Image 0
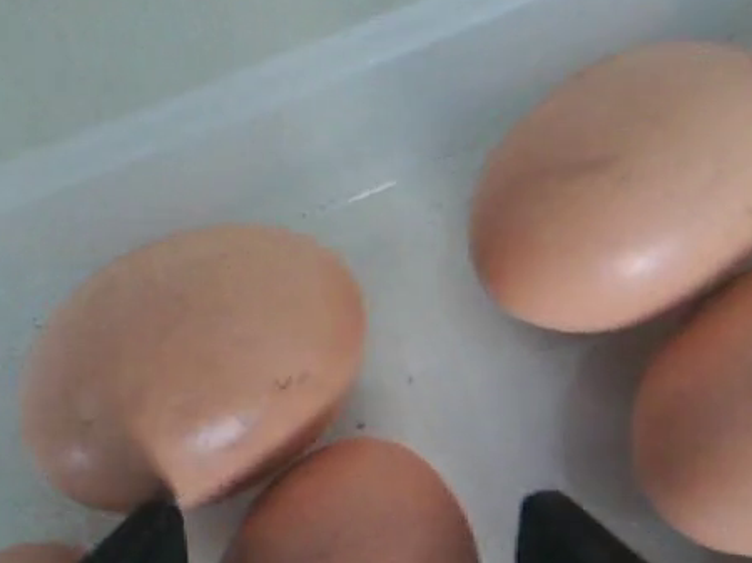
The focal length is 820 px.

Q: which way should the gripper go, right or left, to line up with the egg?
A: right
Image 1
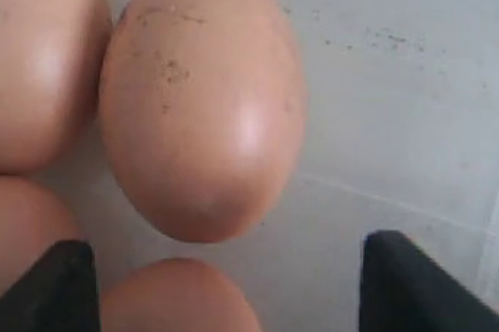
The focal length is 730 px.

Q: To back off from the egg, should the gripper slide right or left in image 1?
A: right
